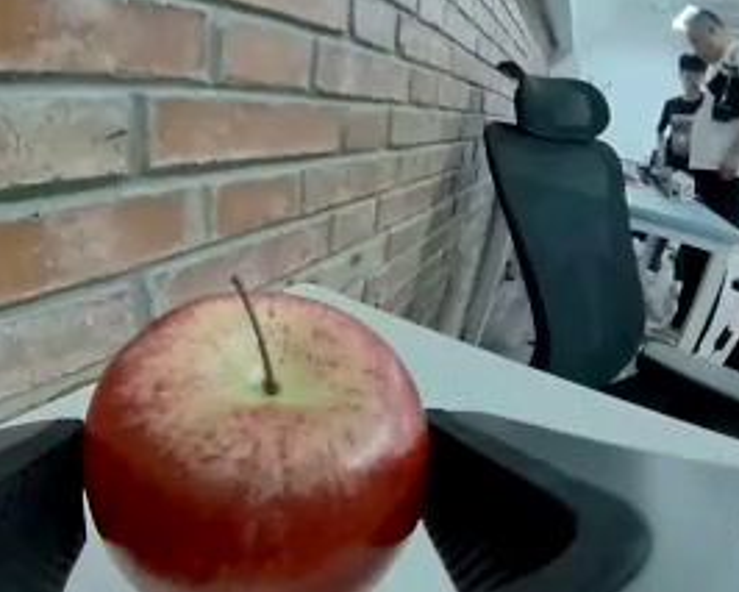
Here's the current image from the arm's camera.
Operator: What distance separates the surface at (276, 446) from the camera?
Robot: About 63 mm from the camera.
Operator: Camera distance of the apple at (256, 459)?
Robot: It's roughly 61 mm from the lens.
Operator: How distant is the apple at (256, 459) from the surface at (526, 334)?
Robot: Roughly 2385 mm.
